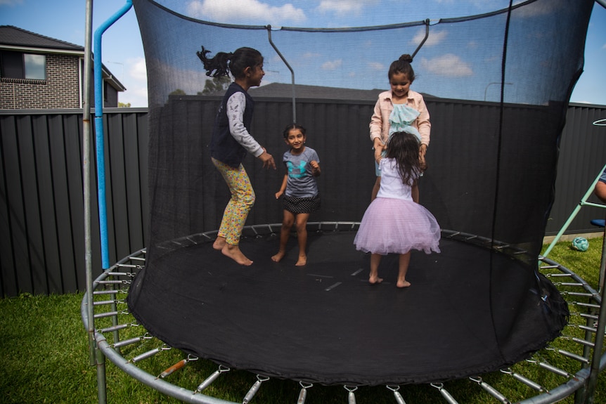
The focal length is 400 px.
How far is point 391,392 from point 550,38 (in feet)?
5.22

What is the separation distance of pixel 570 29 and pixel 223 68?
1327 mm

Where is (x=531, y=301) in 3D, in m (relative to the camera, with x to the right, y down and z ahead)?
(0.98, 0.43, 1.74)

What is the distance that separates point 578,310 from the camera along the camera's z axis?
265cm

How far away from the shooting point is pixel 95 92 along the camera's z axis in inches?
60.0

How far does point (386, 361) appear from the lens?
1325mm

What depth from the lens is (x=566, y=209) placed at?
4820 millimetres

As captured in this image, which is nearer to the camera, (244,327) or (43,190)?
(244,327)

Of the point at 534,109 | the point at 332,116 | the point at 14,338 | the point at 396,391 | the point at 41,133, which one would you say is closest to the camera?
the point at 396,391

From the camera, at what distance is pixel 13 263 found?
9.87 ft

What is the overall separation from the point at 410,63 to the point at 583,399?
1.27m

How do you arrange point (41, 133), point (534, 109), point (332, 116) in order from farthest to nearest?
point (41, 133) → point (332, 116) → point (534, 109)

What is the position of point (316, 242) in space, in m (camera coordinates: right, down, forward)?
(0.07, 0.21, 2.14)

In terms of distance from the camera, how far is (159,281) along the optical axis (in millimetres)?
1859

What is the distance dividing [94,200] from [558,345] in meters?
3.28

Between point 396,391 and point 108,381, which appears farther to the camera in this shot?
point 108,381

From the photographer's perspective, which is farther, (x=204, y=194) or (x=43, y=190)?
(x=43, y=190)

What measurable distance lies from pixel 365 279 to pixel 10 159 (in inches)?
105

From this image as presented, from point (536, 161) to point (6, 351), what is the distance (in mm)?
2849

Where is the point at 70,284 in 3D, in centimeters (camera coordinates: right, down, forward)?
(-181, 64, 315)

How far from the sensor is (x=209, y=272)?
1.82 m

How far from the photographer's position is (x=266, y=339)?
1.46m

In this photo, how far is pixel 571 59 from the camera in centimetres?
152
